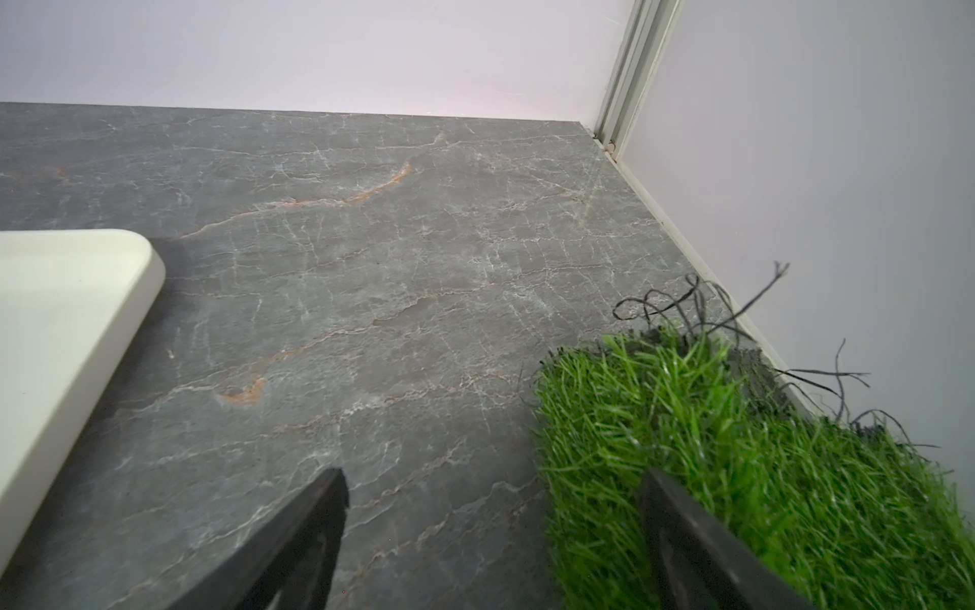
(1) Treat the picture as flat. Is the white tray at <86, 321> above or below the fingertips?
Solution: The white tray at <86, 321> appears above the fingertips in the picture.
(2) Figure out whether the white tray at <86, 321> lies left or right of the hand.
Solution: left
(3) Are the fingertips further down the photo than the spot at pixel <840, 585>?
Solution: No.
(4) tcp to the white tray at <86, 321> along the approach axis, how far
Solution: Close to 8.6 cm.
